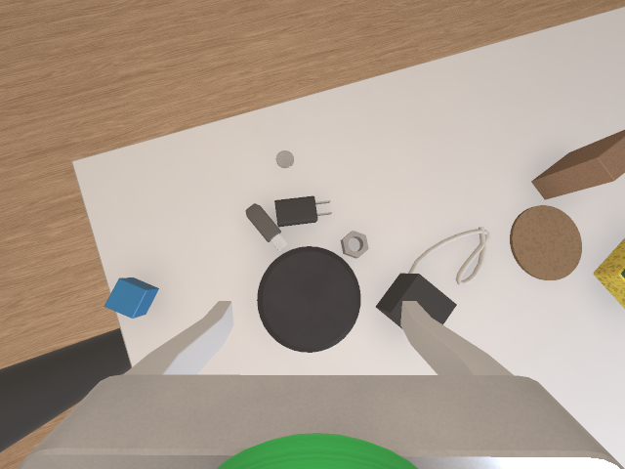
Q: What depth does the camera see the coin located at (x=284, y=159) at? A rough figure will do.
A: 33 cm
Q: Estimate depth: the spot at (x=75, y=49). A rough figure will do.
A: 119 cm
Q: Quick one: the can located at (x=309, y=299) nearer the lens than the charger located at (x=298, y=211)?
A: yes
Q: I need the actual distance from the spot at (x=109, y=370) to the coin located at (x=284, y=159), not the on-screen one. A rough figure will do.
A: 48 cm
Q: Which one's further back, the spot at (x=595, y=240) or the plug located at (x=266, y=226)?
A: the spot at (x=595, y=240)
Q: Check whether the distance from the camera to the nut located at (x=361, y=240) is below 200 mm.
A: no
